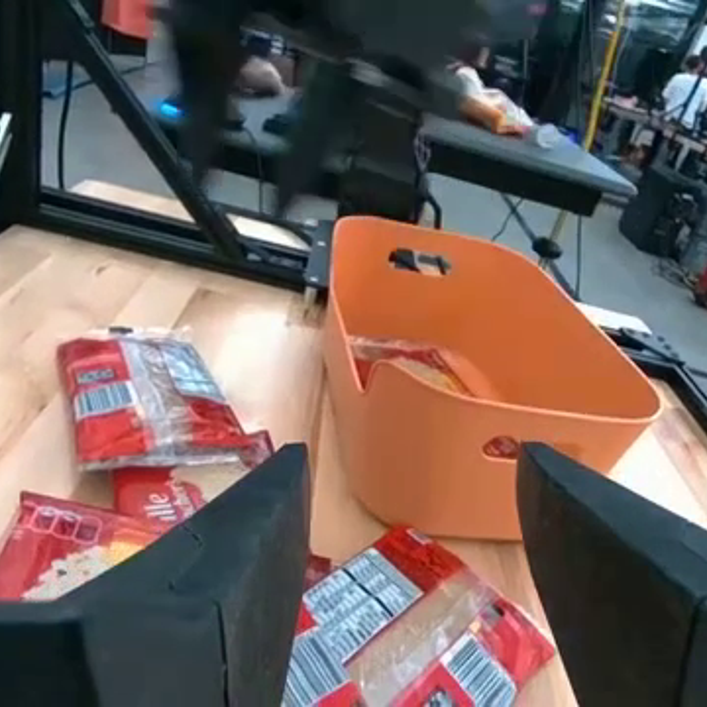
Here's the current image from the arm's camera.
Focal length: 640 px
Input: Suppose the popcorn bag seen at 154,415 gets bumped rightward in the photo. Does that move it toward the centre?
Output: Yes.
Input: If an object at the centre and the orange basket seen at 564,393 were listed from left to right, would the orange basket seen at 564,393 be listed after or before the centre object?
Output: After.
